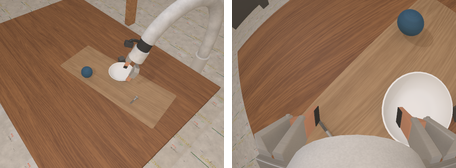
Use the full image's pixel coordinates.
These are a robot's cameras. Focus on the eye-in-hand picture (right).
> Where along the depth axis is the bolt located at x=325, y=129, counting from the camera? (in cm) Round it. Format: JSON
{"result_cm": 27}
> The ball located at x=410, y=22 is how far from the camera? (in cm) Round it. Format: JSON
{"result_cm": 23}
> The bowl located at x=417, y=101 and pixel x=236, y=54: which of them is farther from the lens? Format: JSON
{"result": "pixel x=236, y=54"}
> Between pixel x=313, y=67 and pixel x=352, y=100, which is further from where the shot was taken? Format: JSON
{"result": "pixel x=313, y=67"}
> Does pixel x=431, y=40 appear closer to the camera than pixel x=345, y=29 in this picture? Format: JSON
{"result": true}
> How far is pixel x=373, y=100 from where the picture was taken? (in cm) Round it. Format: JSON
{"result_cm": 27}
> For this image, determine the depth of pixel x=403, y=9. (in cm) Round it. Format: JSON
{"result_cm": 31}
